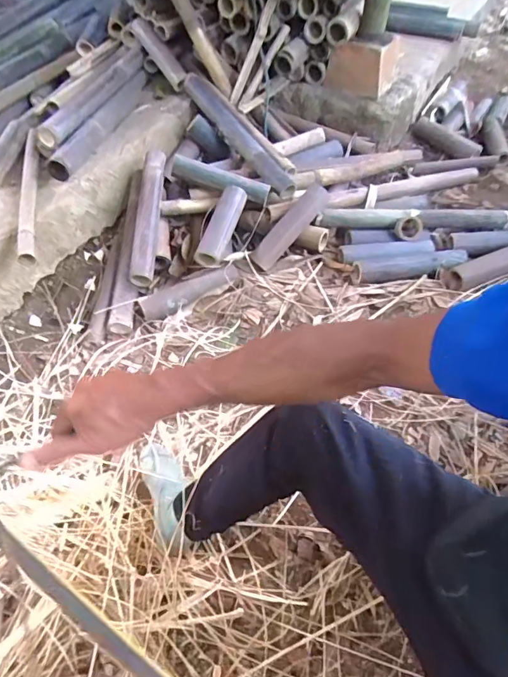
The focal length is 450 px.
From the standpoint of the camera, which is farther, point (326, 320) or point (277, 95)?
point (277, 95)

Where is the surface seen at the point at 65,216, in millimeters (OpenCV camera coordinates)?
(-580, -376, 1372)

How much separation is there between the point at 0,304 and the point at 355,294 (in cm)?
105.4

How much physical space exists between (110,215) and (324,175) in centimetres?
78.4

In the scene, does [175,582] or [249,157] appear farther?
[249,157]

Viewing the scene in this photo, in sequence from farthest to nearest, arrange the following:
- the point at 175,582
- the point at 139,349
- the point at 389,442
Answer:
the point at 139,349
the point at 175,582
the point at 389,442

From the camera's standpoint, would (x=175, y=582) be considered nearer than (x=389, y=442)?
No

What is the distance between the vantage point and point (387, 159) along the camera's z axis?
173.7 centimetres

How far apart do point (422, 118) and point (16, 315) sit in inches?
74.23

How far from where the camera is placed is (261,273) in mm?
1451

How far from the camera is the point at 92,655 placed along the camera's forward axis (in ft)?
2.62

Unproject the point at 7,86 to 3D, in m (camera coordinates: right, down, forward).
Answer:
(-0.915, -0.935, 1.651)

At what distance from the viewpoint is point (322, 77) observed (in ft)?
6.05

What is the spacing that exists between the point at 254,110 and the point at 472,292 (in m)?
1.07

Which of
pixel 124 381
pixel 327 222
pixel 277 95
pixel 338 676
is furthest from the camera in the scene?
pixel 277 95

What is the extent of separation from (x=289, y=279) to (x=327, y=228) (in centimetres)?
23.0

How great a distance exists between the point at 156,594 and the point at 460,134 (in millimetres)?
2186

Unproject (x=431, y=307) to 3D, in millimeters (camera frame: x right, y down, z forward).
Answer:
(538, -94, 1361)

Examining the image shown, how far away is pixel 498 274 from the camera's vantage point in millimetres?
1412

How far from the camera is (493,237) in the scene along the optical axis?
58.66 inches

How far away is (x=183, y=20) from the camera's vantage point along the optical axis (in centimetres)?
163.0

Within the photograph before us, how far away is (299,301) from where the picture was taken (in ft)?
4.51

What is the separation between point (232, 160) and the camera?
65.90 inches
